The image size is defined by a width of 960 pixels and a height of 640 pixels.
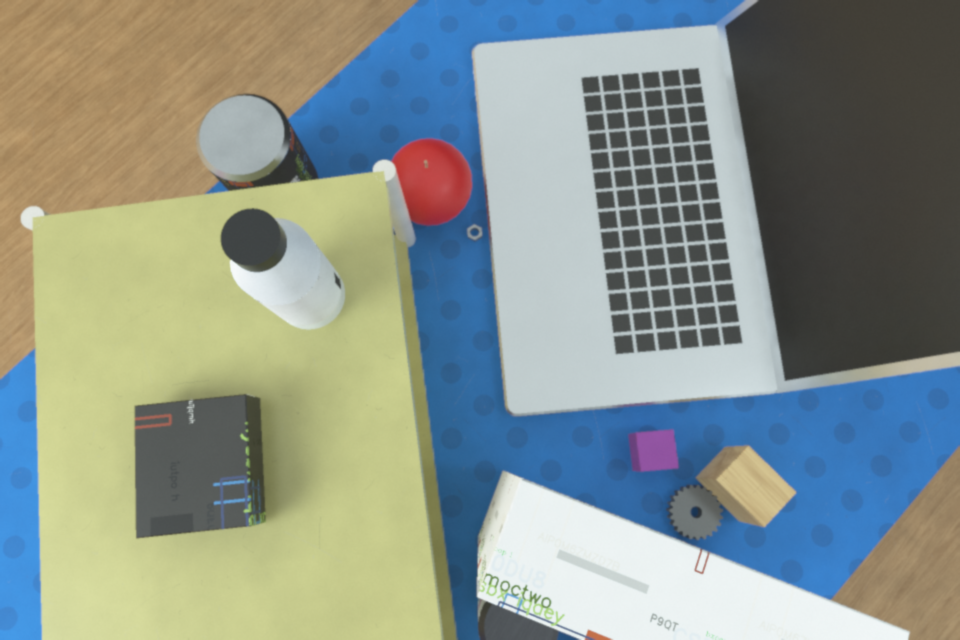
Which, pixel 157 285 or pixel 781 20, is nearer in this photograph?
pixel 157 285

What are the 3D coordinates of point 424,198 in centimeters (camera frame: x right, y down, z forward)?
(-4.6, -10.1, 60.1)

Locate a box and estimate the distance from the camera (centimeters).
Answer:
(198,465), 43.6 centimeters

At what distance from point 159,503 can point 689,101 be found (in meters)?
0.552

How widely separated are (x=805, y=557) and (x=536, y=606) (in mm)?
373

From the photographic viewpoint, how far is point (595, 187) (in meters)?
0.655

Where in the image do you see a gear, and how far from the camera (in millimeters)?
(703, 517), 600 millimeters

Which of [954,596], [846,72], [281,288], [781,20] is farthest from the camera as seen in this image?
[954,596]

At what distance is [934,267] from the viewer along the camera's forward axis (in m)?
0.502

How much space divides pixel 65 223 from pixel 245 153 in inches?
5.35

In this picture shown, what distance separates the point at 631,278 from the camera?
0.638 m

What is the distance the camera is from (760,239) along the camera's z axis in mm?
638

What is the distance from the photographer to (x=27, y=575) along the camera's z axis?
603 millimetres

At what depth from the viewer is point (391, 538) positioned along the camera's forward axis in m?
0.456

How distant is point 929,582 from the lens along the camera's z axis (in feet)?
4.810

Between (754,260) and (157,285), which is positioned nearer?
(157,285)

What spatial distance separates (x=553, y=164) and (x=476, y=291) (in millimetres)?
137

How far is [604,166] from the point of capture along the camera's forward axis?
65.8 centimetres

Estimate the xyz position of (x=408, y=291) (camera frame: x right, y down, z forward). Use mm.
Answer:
(-63, -25, 633)
